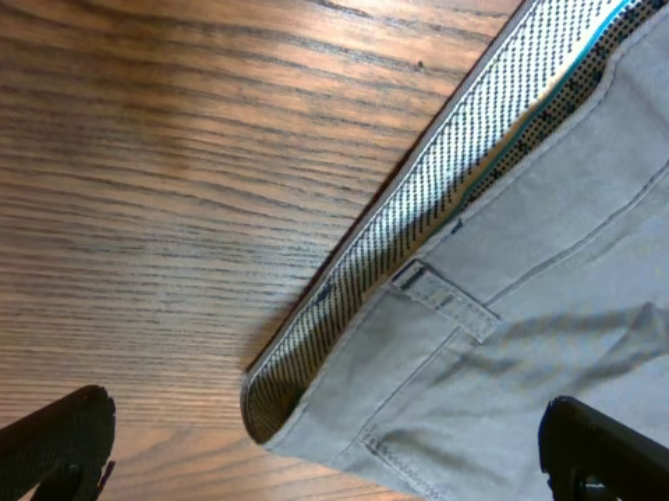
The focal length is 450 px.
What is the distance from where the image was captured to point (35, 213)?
125 mm

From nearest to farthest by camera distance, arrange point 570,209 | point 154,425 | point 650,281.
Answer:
point 570,209, point 650,281, point 154,425

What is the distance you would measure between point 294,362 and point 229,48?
0.338 feet

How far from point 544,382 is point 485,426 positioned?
2.8 centimetres

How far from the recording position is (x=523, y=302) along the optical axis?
0.151 m

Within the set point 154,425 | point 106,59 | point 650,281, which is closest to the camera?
point 106,59

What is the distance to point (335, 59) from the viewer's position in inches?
4.53

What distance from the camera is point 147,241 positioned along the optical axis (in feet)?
0.442

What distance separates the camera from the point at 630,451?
6.9 centimetres

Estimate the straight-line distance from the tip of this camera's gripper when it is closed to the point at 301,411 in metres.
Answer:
0.052

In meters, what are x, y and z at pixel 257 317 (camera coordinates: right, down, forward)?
(-0.027, 0.023, 0.156)

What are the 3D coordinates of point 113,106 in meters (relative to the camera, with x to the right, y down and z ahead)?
(-0.056, -0.036, 0.113)

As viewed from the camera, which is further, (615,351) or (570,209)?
(615,351)

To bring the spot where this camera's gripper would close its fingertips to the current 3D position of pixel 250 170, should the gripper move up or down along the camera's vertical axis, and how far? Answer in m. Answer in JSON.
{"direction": "up", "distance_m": 0.057}

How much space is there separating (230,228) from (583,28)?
111 mm

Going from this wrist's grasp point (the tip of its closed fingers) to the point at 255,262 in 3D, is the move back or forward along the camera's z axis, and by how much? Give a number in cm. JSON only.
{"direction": "forward", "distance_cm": 4.9}

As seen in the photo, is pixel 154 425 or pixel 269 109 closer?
pixel 269 109

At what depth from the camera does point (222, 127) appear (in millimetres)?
120

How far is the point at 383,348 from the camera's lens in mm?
149

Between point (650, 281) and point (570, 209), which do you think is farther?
point (650, 281)

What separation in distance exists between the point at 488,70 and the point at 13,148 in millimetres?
126

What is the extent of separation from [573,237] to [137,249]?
0.429 ft

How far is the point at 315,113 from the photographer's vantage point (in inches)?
4.79

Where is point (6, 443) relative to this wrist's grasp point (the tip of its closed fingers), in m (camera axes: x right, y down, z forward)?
(-0.047, -0.005, -0.029)

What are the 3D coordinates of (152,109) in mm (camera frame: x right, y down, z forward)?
(-47, -36, 115)

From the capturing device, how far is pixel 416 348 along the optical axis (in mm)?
152

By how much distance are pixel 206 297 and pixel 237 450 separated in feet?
0.271
